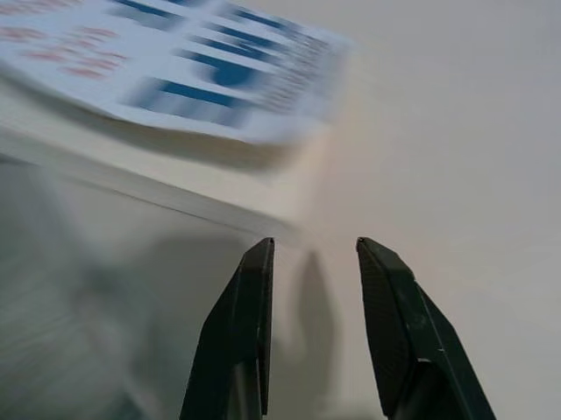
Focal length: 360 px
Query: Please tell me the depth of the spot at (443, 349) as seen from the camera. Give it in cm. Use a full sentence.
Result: The z-distance from the camera to the spot at (443, 349) is 6.7 centimeters.
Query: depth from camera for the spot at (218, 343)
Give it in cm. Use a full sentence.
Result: The depth of the spot at (218, 343) is 6.8 centimeters.
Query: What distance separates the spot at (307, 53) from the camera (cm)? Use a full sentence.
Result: In this image, the depth of the spot at (307, 53) is roughly 17.2 centimeters.
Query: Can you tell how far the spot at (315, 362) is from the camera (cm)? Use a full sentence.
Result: The spot at (315, 362) appears at a camera distance of 10.9 centimeters.
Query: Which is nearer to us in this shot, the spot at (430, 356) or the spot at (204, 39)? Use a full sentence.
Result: The spot at (430, 356) and the spot at (204, 39) differ in depth, and the closer of them is the spot at (430, 356).
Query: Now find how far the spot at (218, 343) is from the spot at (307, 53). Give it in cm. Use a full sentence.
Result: Going straight from the spot at (307, 53) to the spot at (218, 343) covers 14.6 centimeters.
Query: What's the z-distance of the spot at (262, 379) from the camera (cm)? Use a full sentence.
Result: The z-distance from the camera to the spot at (262, 379) is 7.1 centimeters.
